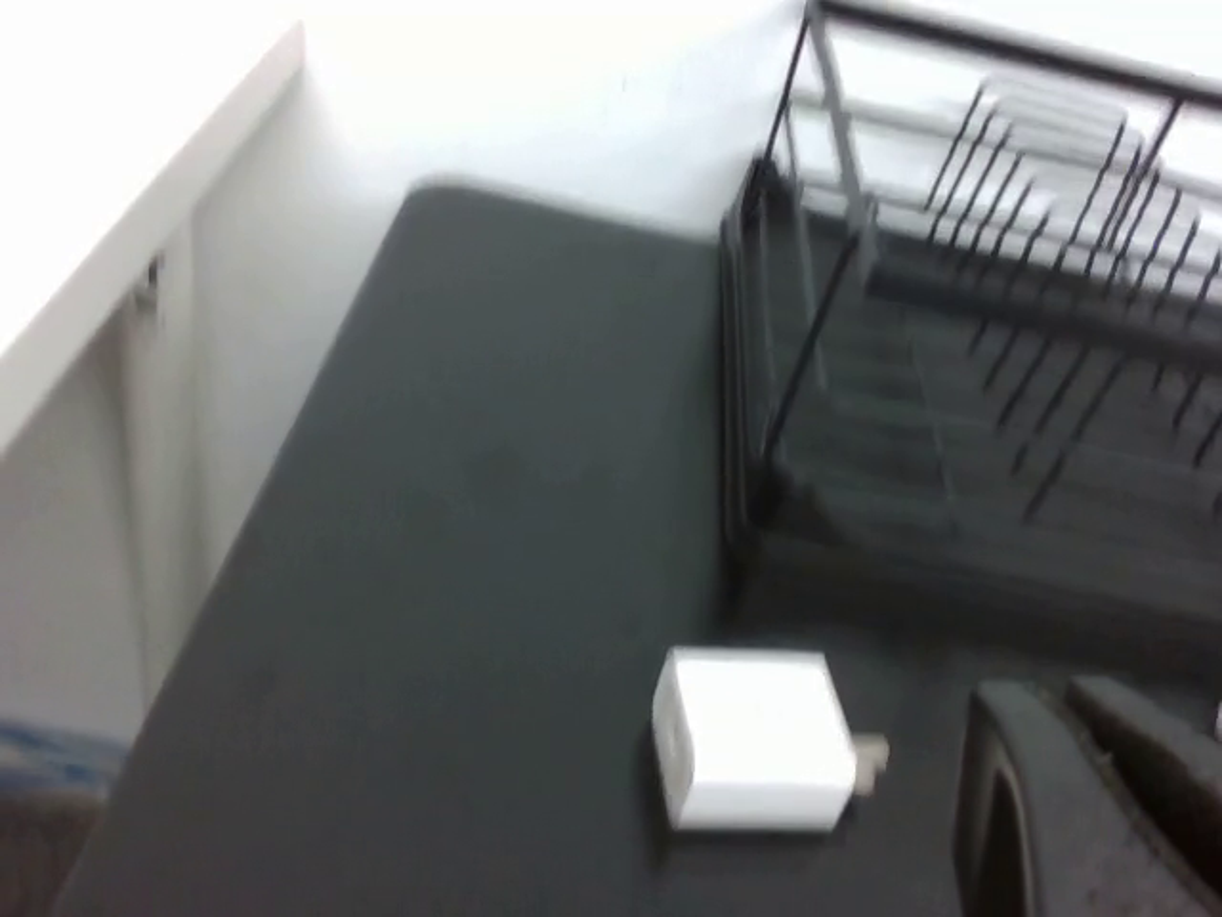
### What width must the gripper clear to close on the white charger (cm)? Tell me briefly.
Around 5.7 centimeters across.

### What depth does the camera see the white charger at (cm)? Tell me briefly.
35.4 centimeters.

